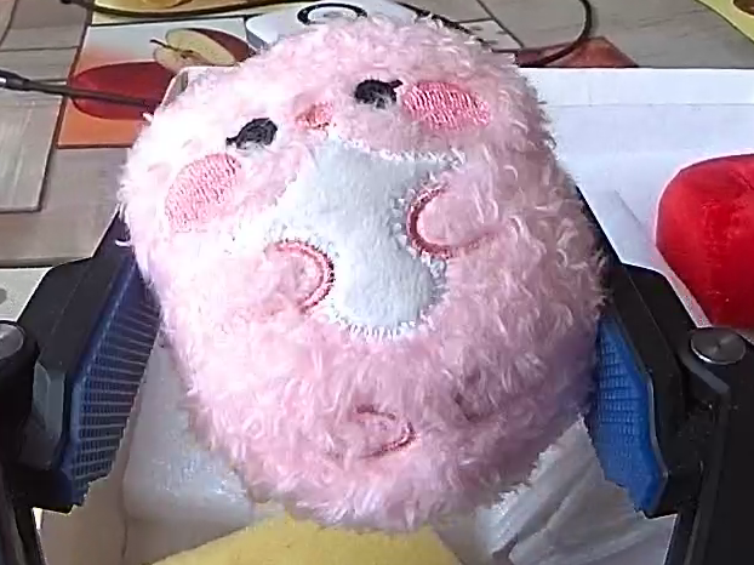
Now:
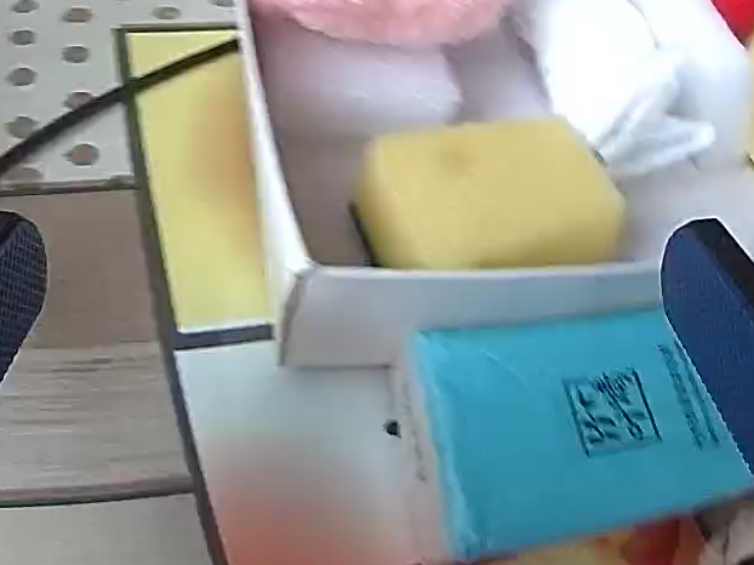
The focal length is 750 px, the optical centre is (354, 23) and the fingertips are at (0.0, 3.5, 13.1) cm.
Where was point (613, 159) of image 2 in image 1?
[525, 556]
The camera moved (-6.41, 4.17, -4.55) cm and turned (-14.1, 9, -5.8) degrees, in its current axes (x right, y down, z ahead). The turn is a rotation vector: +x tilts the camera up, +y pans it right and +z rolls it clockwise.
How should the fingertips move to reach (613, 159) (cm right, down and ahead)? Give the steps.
Match in image 1: (525, 556)
Lens distortion: significant, but it mostly cancels in the depth
Without the rotation = (525, 556) rotated by (14.1, -9, 5.8) degrees = (352, 316)
Disparity in x = 352 - 613 = -261 px
Pixels from centre = 352 - 354 = -2 px
Depth = (focal length * move right - pixels from centre * move ahead) / disparity = (750 * (-6.41) - (-2) * (-4.55)) / (-261) = (-4807.5 - 9.1) / (-261) = -4816.6 / (-261) = 18.5 cm
Right of the camera: about 6.8 cm
Down from the camera: about 3.6 cm
Offset = (right, down, depth) - fingertips = (6.8, 3.6, 18.5) - (0.0, 3.5, 13.1) = (6.8, 0.1, 5.4) cm
Would the fingertips close on that exact spot? no
